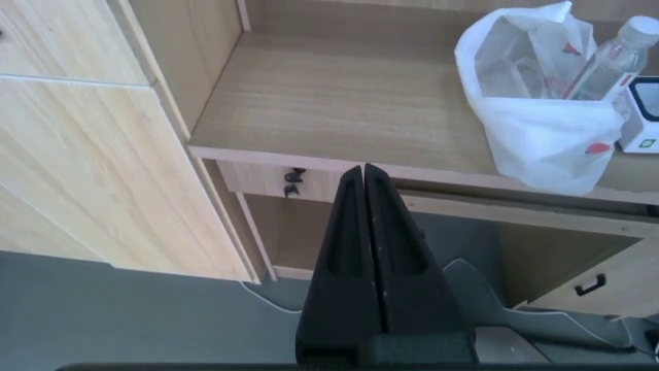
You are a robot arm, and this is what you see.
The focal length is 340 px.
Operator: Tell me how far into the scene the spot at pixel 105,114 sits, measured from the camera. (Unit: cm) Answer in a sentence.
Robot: The camera is separated from the spot at pixel 105,114 by 44.0 centimeters.
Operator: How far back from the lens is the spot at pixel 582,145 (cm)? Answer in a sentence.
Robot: The distance from the camera to the spot at pixel 582,145 is 41.1 centimeters.
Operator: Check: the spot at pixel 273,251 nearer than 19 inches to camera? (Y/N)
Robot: N.
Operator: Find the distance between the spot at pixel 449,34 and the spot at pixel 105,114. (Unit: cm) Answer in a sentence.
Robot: As the crow flies, the spot at pixel 449,34 to the spot at pixel 105,114 is 60.8 centimeters.
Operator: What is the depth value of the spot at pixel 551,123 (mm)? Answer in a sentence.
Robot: The spot at pixel 551,123 lies at roughly 396 millimeters from the camera.
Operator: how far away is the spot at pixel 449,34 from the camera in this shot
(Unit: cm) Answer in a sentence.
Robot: The spot at pixel 449,34 lies at roughly 65.6 centimeters from the camera.
